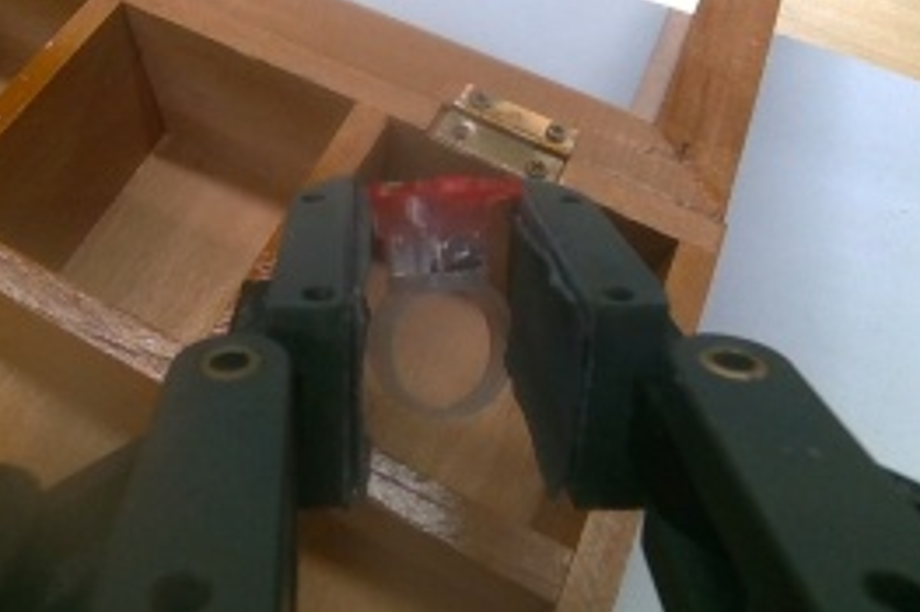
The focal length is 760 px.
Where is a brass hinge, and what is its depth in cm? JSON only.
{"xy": [487, 127], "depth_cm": 14.7}
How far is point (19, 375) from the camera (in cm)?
16.8
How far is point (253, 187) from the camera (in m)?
0.192
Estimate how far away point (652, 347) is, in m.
0.072
